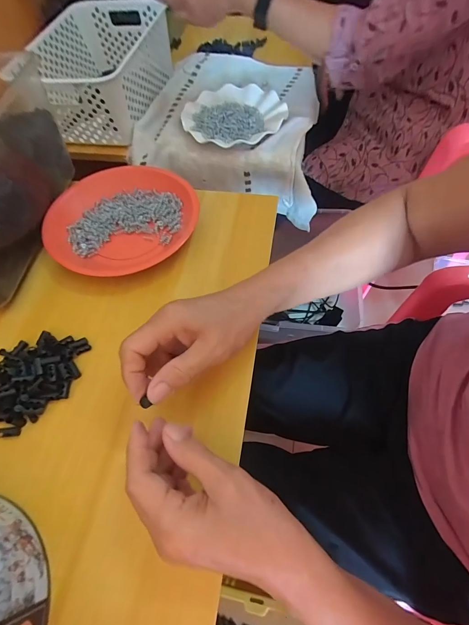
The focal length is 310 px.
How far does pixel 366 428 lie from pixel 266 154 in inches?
18.01

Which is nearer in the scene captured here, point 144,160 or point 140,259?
point 140,259

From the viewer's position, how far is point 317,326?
53.9 centimetres

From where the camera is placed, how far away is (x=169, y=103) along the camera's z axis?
650 mm

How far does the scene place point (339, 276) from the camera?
32.8 cm

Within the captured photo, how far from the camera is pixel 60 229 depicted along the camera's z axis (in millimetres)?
419

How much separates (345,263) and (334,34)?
0.388 m

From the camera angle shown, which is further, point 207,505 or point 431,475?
point 431,475

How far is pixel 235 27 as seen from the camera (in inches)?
28.92

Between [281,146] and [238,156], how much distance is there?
7.4 centimetres

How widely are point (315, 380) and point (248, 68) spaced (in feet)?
2.218

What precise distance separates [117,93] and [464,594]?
2.585 feet

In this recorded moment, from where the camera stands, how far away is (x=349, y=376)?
0.431 m

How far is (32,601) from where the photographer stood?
8.12 inches

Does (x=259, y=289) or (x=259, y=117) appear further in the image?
(x=259, y=117)

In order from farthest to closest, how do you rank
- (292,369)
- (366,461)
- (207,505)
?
(292,369), (366,461), (207,505)

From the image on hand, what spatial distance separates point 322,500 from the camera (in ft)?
1.144

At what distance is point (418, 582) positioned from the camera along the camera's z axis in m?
0.288

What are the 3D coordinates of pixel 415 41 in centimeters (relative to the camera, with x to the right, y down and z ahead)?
(26.1, -38.7, 46.7)

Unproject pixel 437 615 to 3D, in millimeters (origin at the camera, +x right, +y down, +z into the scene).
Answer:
(199, 297, 276)

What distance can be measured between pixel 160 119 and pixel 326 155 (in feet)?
1.112

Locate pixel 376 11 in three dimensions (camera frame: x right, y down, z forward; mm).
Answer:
(195, -410, 448)

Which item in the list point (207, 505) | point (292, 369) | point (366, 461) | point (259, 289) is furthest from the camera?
point (292, 369)
